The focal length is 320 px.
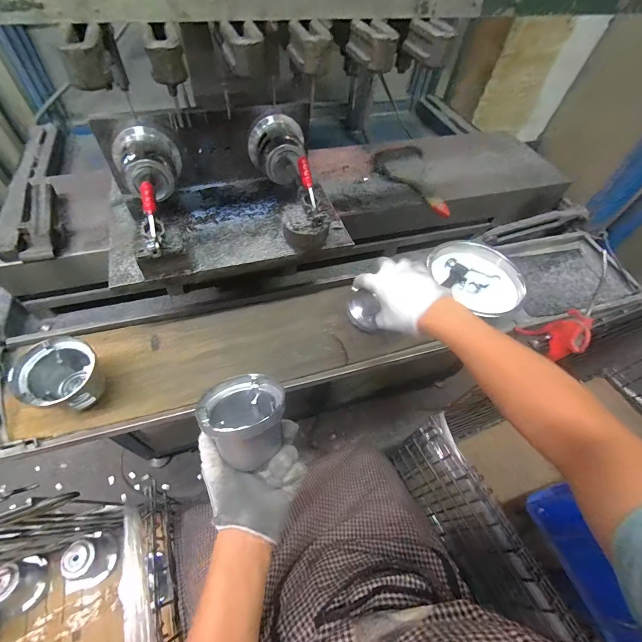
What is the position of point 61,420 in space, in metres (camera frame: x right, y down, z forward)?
(-0.368, 0.141, 0.419)

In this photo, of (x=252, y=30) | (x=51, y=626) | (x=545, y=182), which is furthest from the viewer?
(x=545, y=182)

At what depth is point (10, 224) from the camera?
1.588 ft

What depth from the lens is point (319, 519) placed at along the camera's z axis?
0.564m

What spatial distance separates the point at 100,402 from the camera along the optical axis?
0.438 m

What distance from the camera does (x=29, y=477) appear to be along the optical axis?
3.232 ft

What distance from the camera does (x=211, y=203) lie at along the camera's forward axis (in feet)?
1.703

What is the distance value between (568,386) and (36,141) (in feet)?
3.994

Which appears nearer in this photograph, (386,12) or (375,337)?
(386,12)

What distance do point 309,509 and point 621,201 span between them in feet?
2.913

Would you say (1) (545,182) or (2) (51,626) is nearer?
(2) (51,626)

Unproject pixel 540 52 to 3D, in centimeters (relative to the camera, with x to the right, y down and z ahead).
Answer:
(97.1, -119.4, 152.0)

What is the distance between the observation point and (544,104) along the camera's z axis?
1.600m

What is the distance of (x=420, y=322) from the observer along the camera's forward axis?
409 millimetres

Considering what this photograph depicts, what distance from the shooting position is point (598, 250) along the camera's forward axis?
2.391ft

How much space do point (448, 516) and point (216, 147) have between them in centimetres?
92.6

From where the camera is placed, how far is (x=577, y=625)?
554mm

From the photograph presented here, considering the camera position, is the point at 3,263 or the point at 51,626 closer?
the point at 3,263

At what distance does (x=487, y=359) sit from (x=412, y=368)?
0.701 meters

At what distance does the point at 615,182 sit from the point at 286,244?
69.3cm

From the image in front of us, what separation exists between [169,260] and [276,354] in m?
0.212

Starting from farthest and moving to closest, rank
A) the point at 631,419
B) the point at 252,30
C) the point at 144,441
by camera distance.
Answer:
the point at 631,419 > the point at 144,441 > the point at 252,30

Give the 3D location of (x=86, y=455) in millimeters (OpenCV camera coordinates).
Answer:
(-845, 483, 1063)
